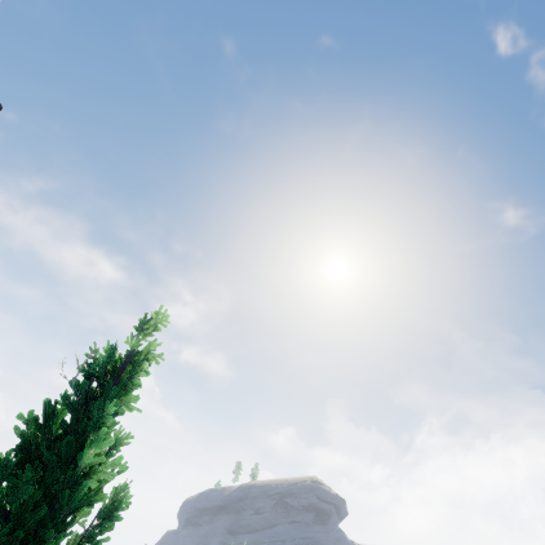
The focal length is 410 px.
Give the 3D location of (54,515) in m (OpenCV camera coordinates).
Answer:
(-1.89, 2.13, 3.50)

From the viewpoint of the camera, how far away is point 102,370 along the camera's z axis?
426 cm

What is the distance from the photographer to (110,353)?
430cm

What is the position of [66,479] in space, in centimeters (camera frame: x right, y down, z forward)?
(-177, 180, 349)

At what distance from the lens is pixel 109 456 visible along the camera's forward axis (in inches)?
162

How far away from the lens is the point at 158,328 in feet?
16.2

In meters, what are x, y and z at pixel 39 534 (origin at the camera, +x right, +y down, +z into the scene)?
(-1.94, 2.19, 3.35)

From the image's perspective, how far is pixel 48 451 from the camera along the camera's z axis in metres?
3.75

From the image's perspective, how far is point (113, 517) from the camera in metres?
3.60

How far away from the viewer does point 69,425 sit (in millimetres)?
3886

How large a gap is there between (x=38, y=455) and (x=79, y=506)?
0.64 metres

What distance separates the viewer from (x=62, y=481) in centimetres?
368

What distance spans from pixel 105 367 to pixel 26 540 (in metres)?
1.56

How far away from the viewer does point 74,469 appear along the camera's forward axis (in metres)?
3.63
